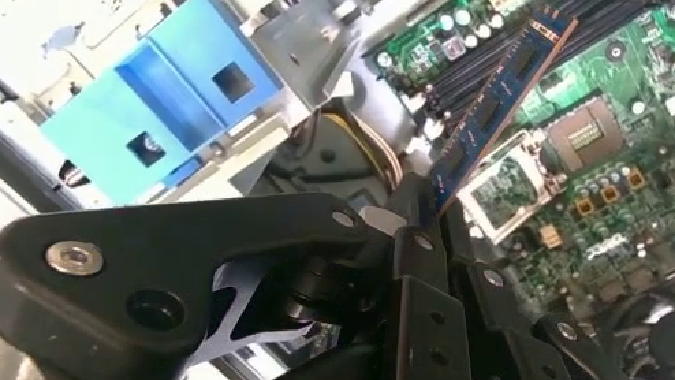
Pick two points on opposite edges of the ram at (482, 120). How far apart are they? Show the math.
Actual span ≈ 5.6 cm
Opposite edges: (433, 190), (560, 12)
Span in the image = √((560 − 433)² + (190 − 12)²) = 219 px
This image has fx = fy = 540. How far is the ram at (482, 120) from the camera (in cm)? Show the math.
Distance from the camera = focal length × actual span / span in the image = 540 × 5.6 / 219 = 13.8 cm
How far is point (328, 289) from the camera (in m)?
0.107
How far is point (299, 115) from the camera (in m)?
0.197
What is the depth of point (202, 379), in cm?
24.3
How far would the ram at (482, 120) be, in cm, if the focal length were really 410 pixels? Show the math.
Distance from the camera = focal length × actual span / span in the image = 410 × 5.6 / 219 = 10.5 cm
